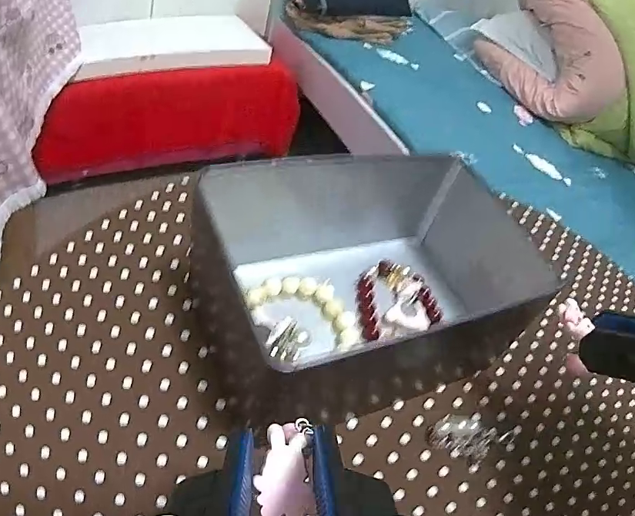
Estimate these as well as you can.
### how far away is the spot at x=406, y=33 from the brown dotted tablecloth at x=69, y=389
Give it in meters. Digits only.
1.614

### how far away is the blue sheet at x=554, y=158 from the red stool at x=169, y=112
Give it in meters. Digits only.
1.023

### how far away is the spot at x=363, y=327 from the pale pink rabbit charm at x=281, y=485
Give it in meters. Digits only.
0.131

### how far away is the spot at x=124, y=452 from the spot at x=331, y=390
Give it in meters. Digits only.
0.089

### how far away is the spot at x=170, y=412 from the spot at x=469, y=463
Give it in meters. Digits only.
0.140

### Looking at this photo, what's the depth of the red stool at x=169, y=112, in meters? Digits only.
1.178

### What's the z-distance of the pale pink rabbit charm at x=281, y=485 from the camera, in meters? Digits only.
0.112

